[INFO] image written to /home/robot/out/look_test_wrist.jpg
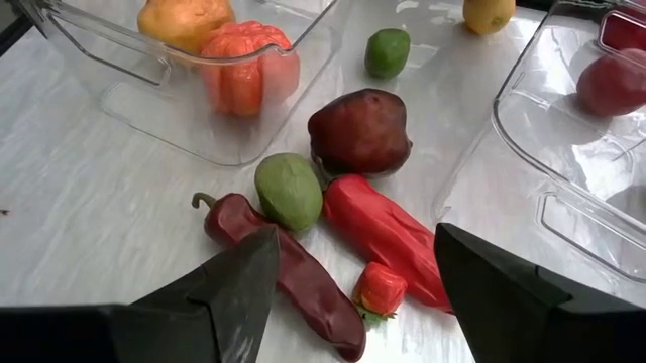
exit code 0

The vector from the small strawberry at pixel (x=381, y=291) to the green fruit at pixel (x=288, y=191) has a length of 0.082 metres.
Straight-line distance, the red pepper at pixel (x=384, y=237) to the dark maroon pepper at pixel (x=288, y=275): 0.068 metres.
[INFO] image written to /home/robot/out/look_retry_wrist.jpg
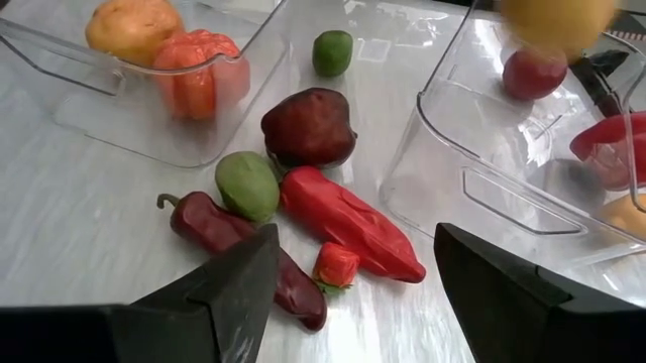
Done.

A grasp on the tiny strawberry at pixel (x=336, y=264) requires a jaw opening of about 0.028 metres.
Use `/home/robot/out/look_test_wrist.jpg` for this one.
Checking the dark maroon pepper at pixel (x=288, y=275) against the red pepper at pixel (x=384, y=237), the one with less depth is the dark maroon pepper.
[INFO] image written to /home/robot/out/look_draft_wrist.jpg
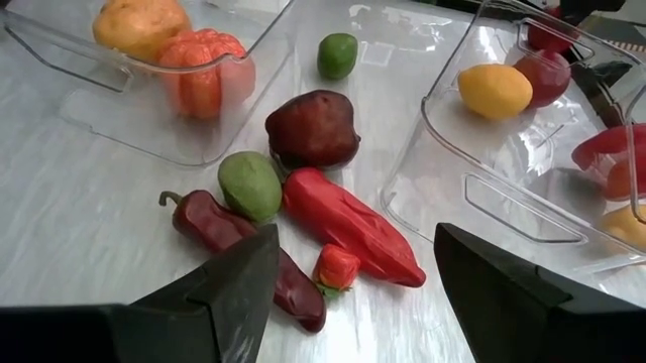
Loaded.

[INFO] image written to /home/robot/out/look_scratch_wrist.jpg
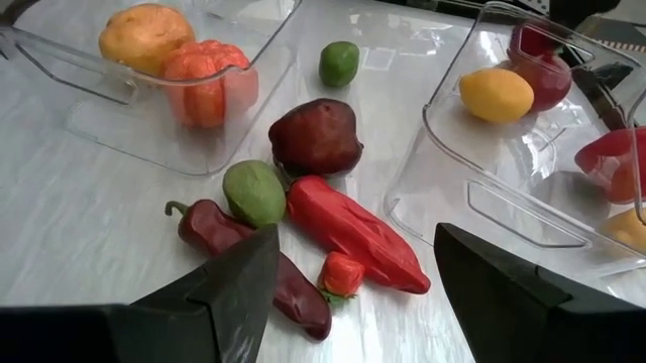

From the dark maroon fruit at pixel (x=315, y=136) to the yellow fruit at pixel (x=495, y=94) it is 0.218 metres.
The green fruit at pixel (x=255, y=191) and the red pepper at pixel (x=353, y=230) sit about 0.076 metres from each other.
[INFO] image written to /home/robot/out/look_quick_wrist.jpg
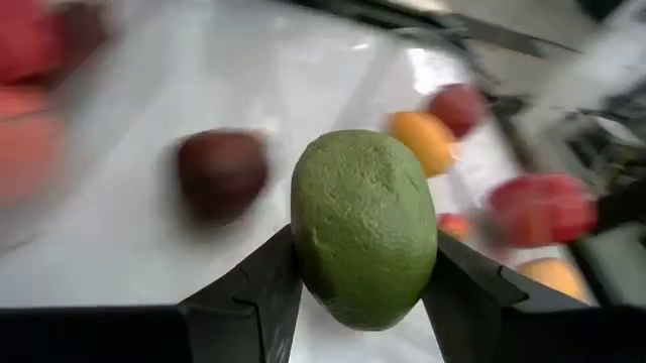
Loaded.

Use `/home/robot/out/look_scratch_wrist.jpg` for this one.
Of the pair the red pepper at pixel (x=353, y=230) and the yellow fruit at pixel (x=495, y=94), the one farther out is the yellow fruit.
